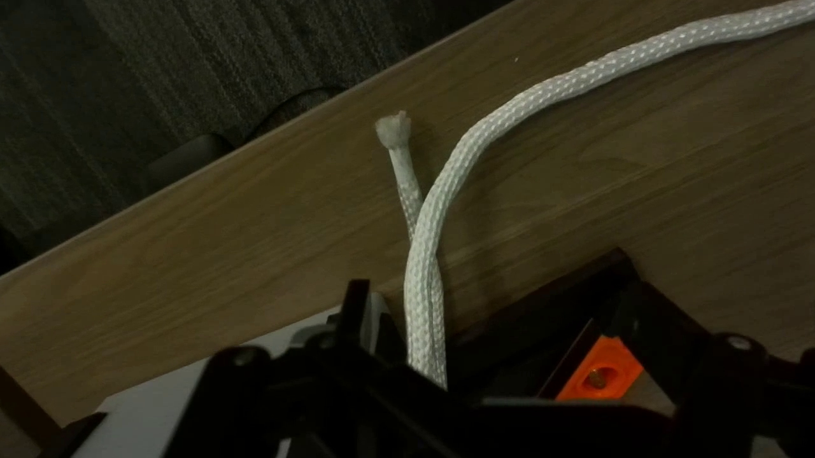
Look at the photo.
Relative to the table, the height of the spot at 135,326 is 0.0 cm.
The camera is 27.7 cm above the table.
